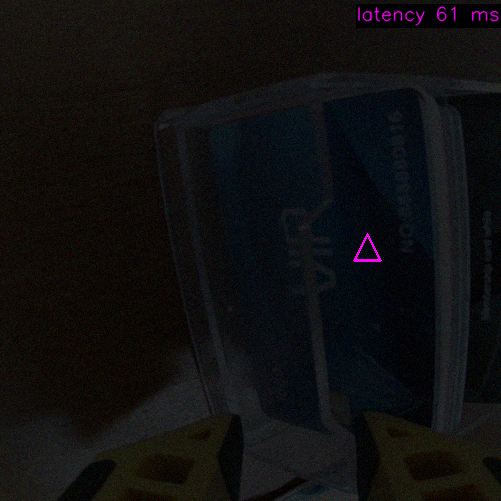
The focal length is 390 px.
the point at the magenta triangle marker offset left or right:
right by 10 mm
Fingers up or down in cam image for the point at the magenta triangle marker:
up
